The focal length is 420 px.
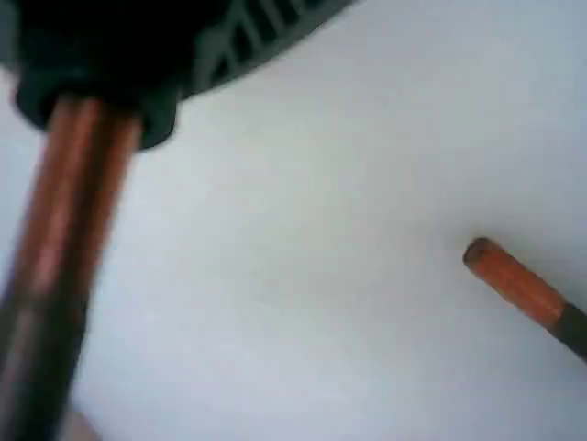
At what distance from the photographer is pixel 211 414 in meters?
0.200

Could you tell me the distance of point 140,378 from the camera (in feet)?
0.640

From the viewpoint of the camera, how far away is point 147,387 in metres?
0.195

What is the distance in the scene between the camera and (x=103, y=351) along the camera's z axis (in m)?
0.191

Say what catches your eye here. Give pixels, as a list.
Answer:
- copper sleeve (69,230)

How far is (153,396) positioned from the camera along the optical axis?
19.6 cm
